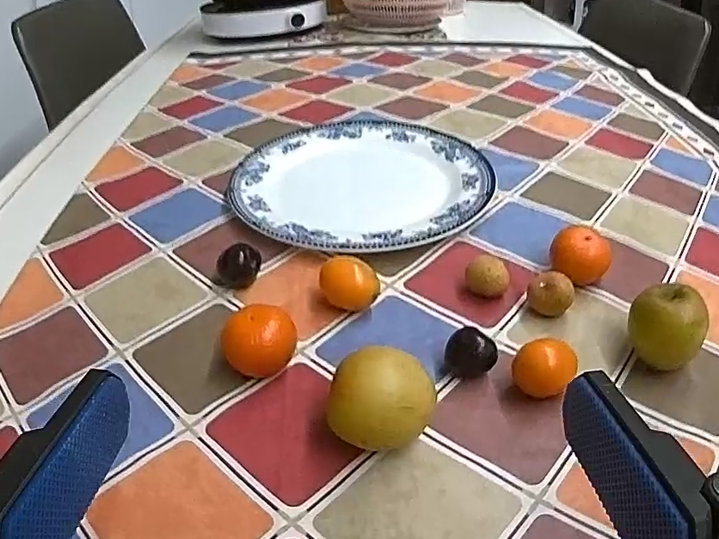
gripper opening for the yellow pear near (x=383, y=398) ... 45 millimetres
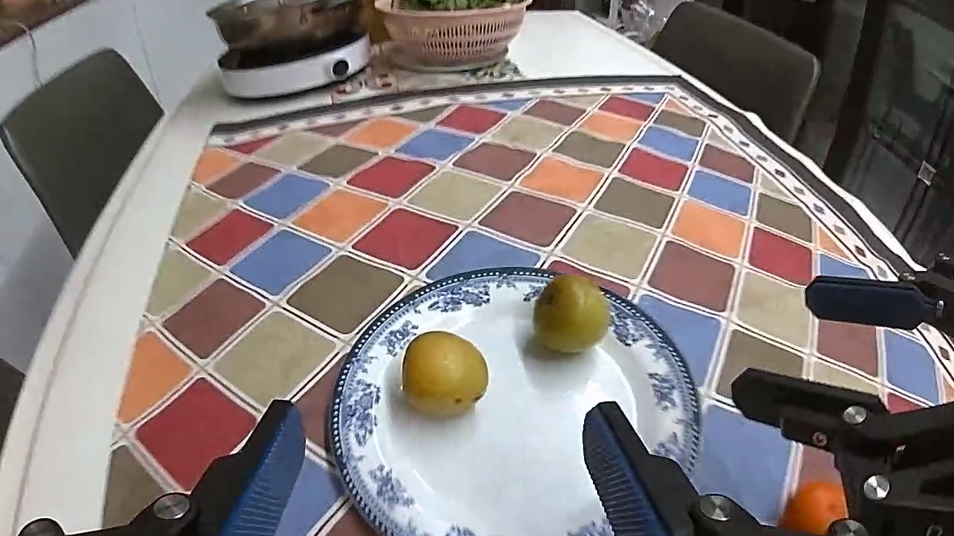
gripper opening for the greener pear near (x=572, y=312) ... 48 millimetres
